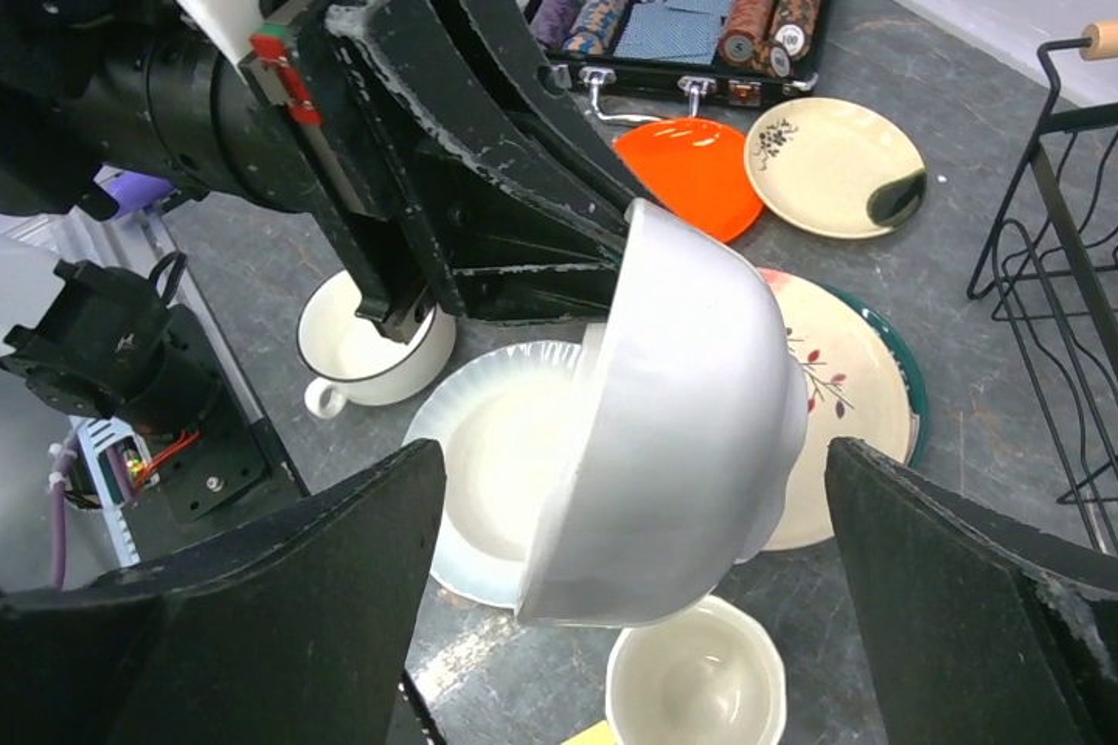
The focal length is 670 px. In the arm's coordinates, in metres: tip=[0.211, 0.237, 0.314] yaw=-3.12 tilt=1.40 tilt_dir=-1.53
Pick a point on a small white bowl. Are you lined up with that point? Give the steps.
Small white bowl: at (696, 674)
Going straight down, the gripper lands at: (634, 450)
Gap right in the image ~ 0.007 m
Gap up in the image ~ -0.022 m
Image right, in the arm's axes = (cos(yaw), sin(yaw)) = (cos(-3.12), sin(-3.12)) = (-1.000, -0.022)
Image up, in the arm's axes = (-sin(yaw), cos(yaw)) = (0.022, -1.000)
Move = gap right * image right + gap up * image up = 0.007 * (-1.000, -0.022) + (-0.022) * (0.022, -1.000) = (-0.007, 0.022) m
New position = tip + move = (0.211, 0.237) + (-0.007, 0.022) = (0.204, 0.259) m
Distance to move = sqrt((-0.007)**2 + 0.022**2) = 0.023 m
Lined up (within 0.02 m)? 0.023 >= 0.02, so no
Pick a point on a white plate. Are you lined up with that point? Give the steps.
White plate: at (491, 415)
Going straight down, the gripper lands at: (634, 450)
Gap right in the image ~ -0.133 m
Gap up in the image ~ 0.149 m
Image right, in the arm's axes = (cos(yaw), sin(yaw)) = (cos(-3.12), sin(-3.12)) = (-1.000, -0.022)
Image up, in the arm's axes = (-sin(yaw), cos(yaw)) = (0.022, -1.000)
Move = gap right * image right + gap up * image up = -0.133 * (-1.000, -0.022) + 0.149 * (0.022, -1.000) = (0.136, -0.146) m
New position = tip + move = (0.211, 0.237) + (0.136, -0.146) = (0.347, 0.091) m
Distance to move = sqrt(0.136**2 + (-0.146)**2) = 0.200 m
Lined up (within 0.02 m)? 0.200 >= 0.02, so no
